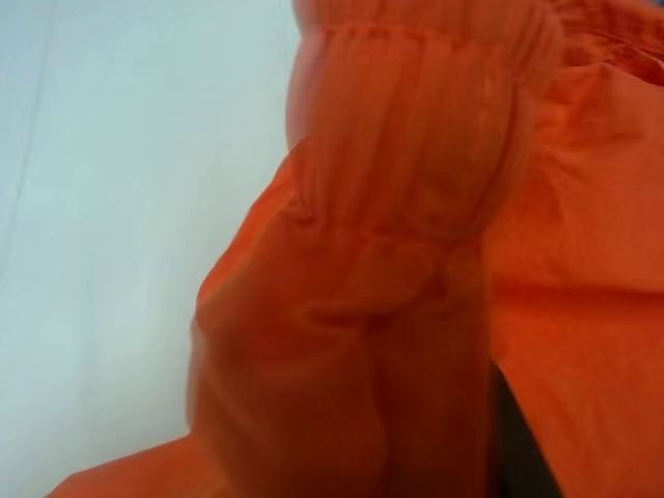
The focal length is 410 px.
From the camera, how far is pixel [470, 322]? Roughly 9.2 centimetres from the viewpoint.
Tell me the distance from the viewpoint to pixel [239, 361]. Close to 9.4 centimetres.
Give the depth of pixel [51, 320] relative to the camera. It's 21.4 centimetres away.
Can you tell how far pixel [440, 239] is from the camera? Pixel [440, 239] sits about 10.4 centimetres away.
